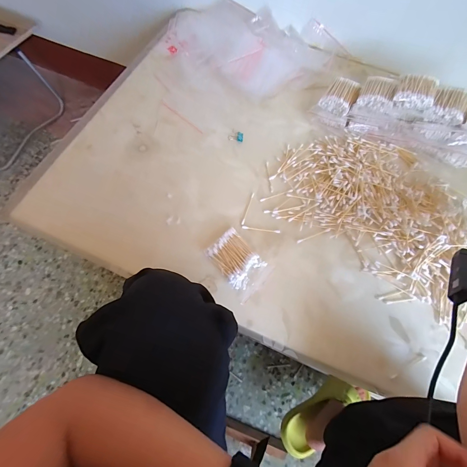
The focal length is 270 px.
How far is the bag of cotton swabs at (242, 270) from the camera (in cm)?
44.4
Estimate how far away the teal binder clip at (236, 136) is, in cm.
54.6
